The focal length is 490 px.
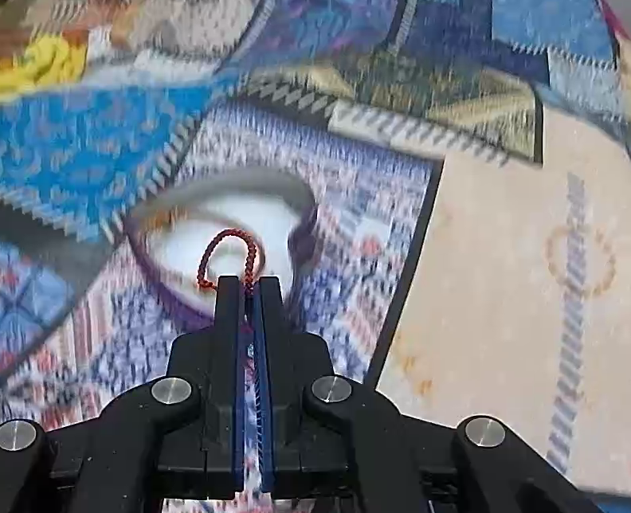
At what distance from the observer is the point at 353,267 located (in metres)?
0.267

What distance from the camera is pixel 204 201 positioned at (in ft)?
0.881

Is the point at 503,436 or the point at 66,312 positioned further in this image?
the point at 66,312

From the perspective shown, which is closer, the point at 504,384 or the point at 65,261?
the point at 504,384

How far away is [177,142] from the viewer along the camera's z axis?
33.1 cm

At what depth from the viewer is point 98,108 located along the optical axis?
364mm

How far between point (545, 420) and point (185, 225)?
0.213m

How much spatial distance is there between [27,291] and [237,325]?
21.3cm

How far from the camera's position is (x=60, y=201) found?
0.973ft

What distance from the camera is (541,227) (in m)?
0.295

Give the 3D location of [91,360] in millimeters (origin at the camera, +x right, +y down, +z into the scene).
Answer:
(-111, 56, 229)

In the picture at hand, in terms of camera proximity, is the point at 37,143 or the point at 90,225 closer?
the point at 90,225

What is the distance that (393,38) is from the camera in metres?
0.587

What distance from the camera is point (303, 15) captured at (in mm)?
592

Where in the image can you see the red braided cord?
[226,255]

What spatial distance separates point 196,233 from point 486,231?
173 millimetres

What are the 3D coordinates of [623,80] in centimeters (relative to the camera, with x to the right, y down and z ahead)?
(43.6, -21.4, 55.2)

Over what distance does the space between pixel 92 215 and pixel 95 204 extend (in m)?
0.014
